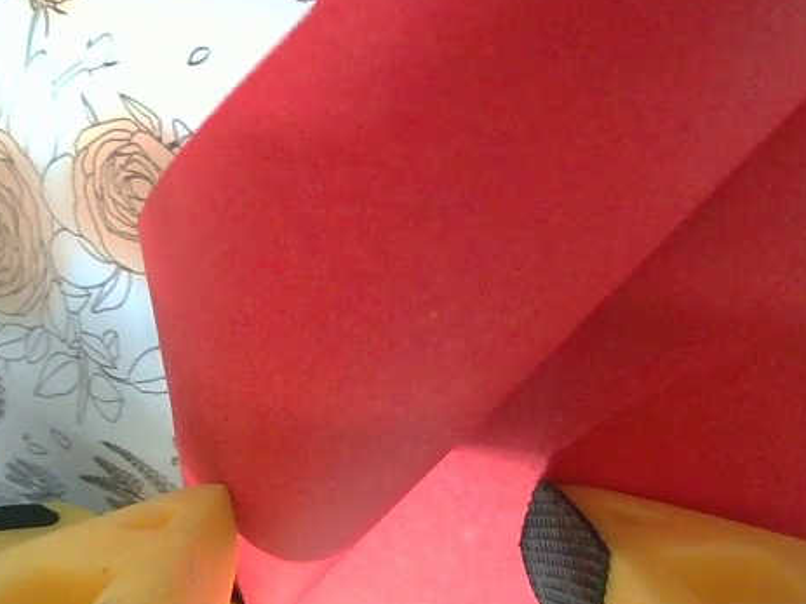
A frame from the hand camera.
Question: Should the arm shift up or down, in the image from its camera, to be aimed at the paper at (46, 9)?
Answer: up

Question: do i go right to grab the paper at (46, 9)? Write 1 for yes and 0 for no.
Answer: 0

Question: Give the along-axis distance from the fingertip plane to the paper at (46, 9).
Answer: 2 inches

